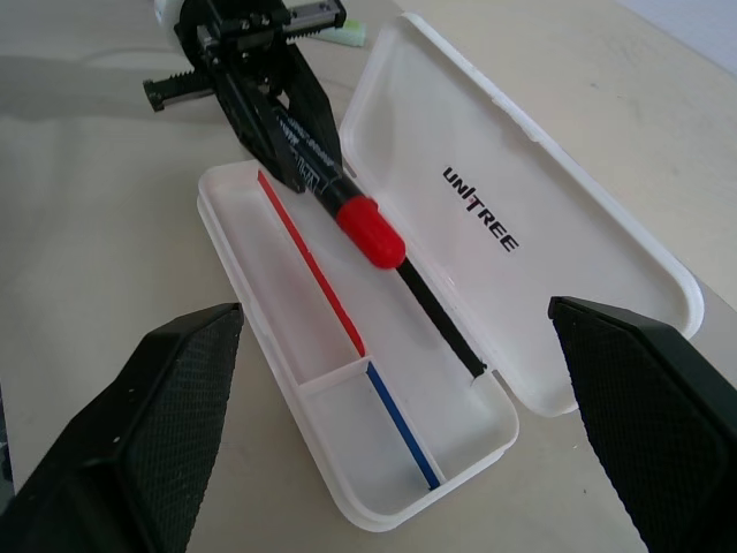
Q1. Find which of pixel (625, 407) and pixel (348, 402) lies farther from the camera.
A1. Pixel (348, 402)

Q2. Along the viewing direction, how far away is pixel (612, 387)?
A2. About 0.077m

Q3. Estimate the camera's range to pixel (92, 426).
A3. About 0.059m

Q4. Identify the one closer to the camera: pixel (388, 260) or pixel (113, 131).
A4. Pixel (388, 260)

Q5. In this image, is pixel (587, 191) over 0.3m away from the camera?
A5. Nope

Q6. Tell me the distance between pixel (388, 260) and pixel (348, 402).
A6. About 0.068m

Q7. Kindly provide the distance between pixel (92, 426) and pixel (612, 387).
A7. About 0.081m

